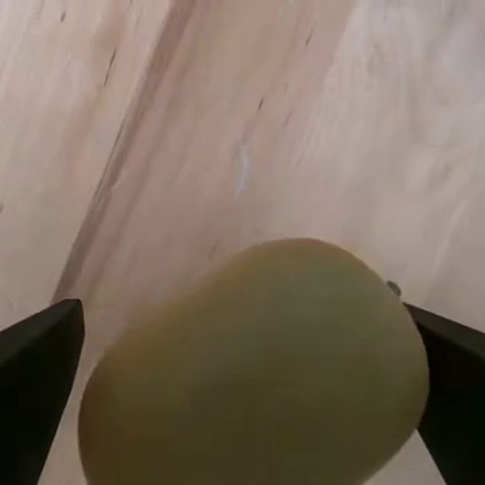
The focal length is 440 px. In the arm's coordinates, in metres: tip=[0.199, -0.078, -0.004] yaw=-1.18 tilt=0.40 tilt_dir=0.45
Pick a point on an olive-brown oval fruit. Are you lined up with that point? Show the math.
Olive-brown oval fruit: at (260, 385)
Spot straight below the gripper: (233, 323)
Gap right in the image ≈ 0.003 m
Gap up in the image ≈ -0.008 m
Image right, in the arm's axes = (cos(yaw), sin(yaw)) = (cos(-1.18), sin(-1.18)) = (0.381, -0.925)
Image up, in the arm's axes = (-sin(yaw), cos(yaw)) = (0.925, 0.381)
Move = gap right × image right + gap up × image up = 0.003 × (0.381, -0.925) + (-0.008) × (0.925, 0.381) = (-0.006, -0.006) m
Target = tip + move = (0.199, -0.078) + (-0.006, -0.006) = (0.193, -0.084) m
Length of the move = √((-0.006)² + (-0.006)²) = 0.008 m
Lined up (within 0.02 m)? 0.008 < 0.02, so yes
